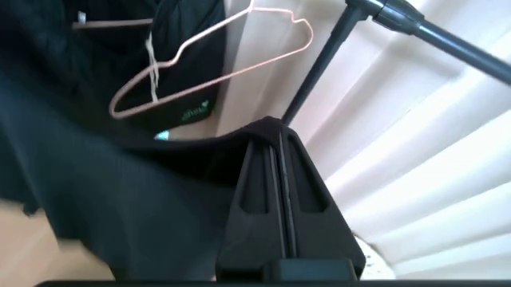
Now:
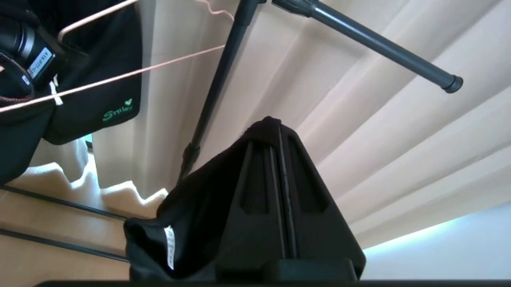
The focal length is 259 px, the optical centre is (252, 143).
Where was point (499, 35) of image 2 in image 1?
out of view
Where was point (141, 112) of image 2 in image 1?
[214, 114]
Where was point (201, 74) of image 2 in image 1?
[276, 84]
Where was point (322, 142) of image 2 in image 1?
[392, 164]
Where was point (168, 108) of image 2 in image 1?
[240, 113]
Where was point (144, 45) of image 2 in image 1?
[229, 54]
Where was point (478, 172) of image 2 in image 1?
out of view
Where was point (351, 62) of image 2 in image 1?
[439, 83]
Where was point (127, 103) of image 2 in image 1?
[203, 104]
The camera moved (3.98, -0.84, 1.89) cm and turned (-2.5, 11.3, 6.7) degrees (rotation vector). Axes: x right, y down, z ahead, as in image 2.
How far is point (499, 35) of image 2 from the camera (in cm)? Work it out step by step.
In image 1: out of view, so can't triangulate
Depth by eye ≈ 45.8 cm
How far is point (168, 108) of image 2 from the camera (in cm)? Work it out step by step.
In image 1: (240, 113)
Lens distortion: small
With the camera's turn undone = (240, 113) rotated by (2.5, -11.3, -6.7) degrees = (183, 105)
Shift in x = 183 - 168 = 15 px
Pixels from centre = 183 - 252 = -69 px
Depth = (focal length × move right - pixels from centre × move ahead) / shift = (259 × 3.98 - (-69) × 1.89) / 15 = (1030.82 - (-130.41)) / 15 = 1161.23 / 15 = 77.4 cm
